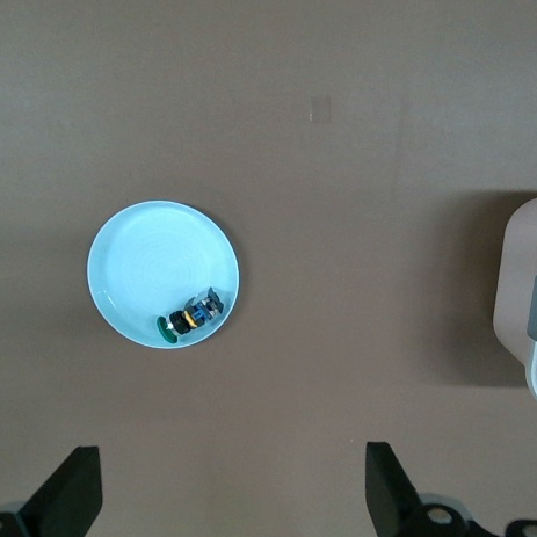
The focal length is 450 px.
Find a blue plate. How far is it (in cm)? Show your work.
Location: (159, 252)
Edges: (109, 220), (217, 328)
Size in the image = sqrt((217 - 109)**2 + (328 - 220)**2) = 153 px
Real size ~ 18.4 cm
Distance from the camera = focal length * real size / size in the image = 450 * 18.4 / 153 = 54.1 cm
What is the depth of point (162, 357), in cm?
58.9
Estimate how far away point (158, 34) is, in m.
0.496
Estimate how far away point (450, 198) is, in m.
0.535
